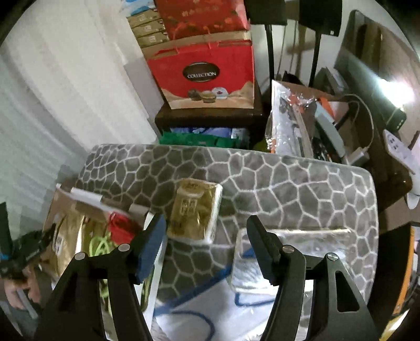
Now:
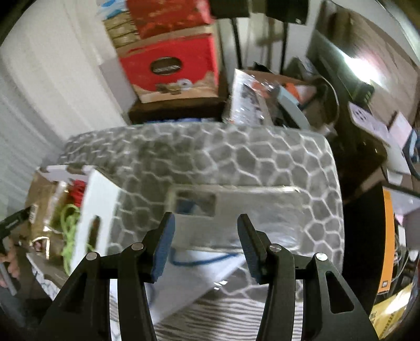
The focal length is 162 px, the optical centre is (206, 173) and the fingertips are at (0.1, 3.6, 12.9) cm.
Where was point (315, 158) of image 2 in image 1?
[363, 197]
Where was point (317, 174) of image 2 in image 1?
[363, 214]
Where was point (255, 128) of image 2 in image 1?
[315, 163]
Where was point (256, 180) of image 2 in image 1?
[317, 222]
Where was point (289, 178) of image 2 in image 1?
[343, 219]
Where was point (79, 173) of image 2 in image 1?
[117, 206]
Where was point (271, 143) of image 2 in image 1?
[329, 181]
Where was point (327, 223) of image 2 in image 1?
[365, 258]
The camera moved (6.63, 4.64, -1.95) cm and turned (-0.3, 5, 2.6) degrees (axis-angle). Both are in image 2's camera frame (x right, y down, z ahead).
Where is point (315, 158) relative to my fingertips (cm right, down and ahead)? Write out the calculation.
Match in image 1: (363, 197)
Lens distortion: too large to triangulate
Estimated depth ≈ 19.6 cm
Right of the camera ≈ 16.0 cm
Down from the camera ≈ -2.2 cm
Offset = (right, down, depth) − fingertips = (16.0, -2.2, 19.6) − (0.1, 3.6, 12.9) = (15.9, -5.8, 6.7) cm
Is that point where the fingertips would close? no
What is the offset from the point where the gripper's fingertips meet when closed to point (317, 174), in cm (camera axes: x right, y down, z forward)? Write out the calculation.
Match in image 1: (363, 214)
Lens distortion: too large to triangulate
Estimated depth ≈ 18.5 cm
Right of the camera ≈ 15.3 cm
Down from the camera ≈ 0.1 cm
Offset = (right, down, depth) − fingertips = (15.3, 0.1, 18.5) − (0.1, 3.6, 12.9) = (15.2, -3.5, 5.6) cm
Is that point where the fingertips would close? no
